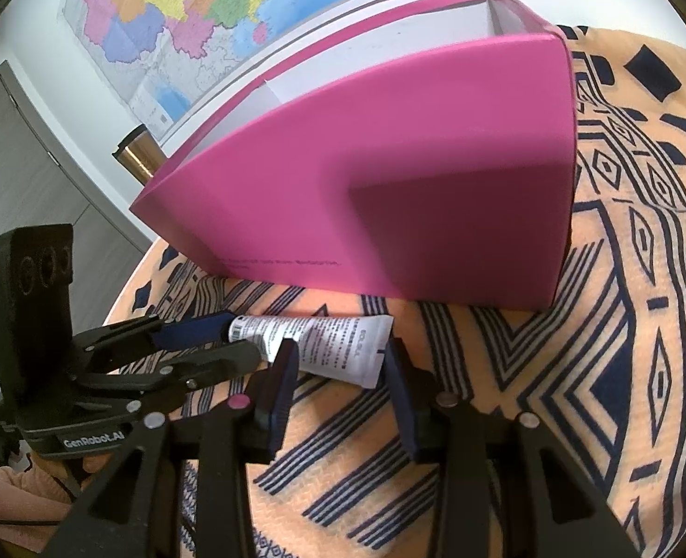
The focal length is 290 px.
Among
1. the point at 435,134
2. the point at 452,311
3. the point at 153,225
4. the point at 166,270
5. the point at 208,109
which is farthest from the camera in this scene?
the point at 208,109

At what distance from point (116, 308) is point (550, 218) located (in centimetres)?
56.1

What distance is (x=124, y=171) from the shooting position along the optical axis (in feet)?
2.689

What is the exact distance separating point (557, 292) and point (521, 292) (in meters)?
0.025

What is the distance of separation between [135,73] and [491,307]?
75.7cm

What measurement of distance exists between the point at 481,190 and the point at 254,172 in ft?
0.243

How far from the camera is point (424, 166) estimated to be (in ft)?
0.218

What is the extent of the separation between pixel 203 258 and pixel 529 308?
0.228 m

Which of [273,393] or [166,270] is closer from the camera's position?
[273,393]

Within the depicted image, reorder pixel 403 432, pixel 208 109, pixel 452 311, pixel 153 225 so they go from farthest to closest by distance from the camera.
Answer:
pixel 208 109
pixel 153 225
pixel 452 311
pixel 403 432

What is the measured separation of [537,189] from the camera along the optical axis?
56mm

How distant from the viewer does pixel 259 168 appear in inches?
3.56

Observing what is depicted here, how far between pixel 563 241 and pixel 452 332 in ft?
0.207

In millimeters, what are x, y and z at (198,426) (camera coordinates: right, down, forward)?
(-43, 44, 69)

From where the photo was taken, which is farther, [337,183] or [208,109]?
[208,109]

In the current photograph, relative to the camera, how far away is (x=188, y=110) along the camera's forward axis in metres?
0.456

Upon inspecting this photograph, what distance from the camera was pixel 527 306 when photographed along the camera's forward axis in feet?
0.330

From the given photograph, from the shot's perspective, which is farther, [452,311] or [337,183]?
[452,311]

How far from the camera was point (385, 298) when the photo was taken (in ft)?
0.480

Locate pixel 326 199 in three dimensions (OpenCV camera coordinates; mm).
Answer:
(-5, -27, 93)

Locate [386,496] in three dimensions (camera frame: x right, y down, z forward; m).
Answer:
(0.017, 0.084, 0.086)

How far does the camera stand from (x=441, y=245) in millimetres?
91

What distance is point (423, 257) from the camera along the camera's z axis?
10.2 centimetres
